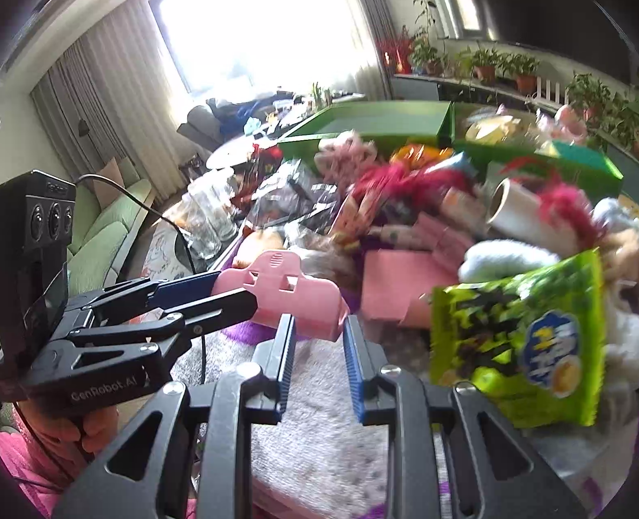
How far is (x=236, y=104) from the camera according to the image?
143.6 centimetres

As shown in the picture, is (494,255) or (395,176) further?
(395,176)

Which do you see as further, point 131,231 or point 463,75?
point 131,231

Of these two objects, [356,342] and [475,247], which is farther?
[475,247]

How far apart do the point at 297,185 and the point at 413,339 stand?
0.710 ft

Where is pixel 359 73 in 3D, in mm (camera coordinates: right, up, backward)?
(420, 1956, -2085)

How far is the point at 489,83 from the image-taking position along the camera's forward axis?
1.078 meters

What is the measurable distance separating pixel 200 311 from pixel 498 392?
172 mm

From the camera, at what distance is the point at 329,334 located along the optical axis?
11.6cm

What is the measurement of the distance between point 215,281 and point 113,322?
8.0 centimetres

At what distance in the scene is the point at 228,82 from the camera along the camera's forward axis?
1942 mm

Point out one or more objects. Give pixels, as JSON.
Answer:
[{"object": "pink sleeve", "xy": [16, 450]}, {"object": "black cable", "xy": [160, 216]}]

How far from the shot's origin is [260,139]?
1.124m

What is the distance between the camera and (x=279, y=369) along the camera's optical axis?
3.04 inches

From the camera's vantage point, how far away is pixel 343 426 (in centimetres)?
15.2

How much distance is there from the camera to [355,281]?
22.6cm

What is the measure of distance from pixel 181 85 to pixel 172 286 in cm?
261.0

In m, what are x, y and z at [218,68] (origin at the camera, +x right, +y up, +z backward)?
(-1.004, 1.903, -1.798)
